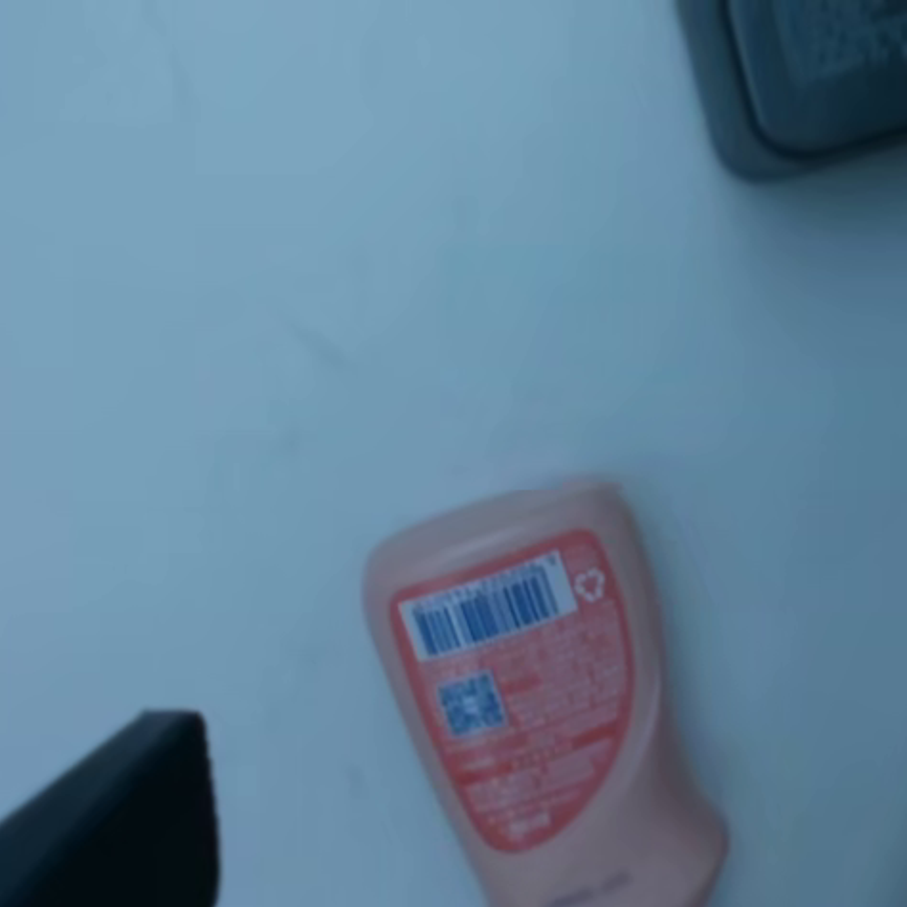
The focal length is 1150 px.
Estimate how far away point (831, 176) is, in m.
0.23
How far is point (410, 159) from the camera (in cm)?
22.6
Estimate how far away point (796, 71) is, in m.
0.20
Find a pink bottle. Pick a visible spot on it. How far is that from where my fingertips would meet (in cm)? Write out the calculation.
Where the fingertips would meet: pixel (606, 764), depth ≈ 12.0 cm
Pink bottle: pixel (525, 689), depth ≈ 21.3 cm
Ahead = object depth − fingertip depth = 21.3 − 12.0 = 9.3 cm
Right of the fingertips ≈ -1.1 cm
Down from the fingertips ≈ 1.0 cm
Straight-line distance = √(ahead² + right² + down²) = √(9.3² + (-1.1)² + 1.0²) = 9.4 cm
